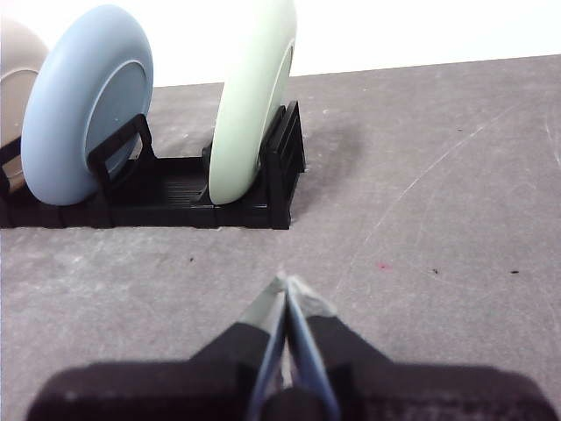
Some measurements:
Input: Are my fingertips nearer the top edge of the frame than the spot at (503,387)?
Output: yes
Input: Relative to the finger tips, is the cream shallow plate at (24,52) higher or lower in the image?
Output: higher
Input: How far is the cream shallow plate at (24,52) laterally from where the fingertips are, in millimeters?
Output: left: 259 mm
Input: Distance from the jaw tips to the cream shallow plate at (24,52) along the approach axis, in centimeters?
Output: 30.4 cm
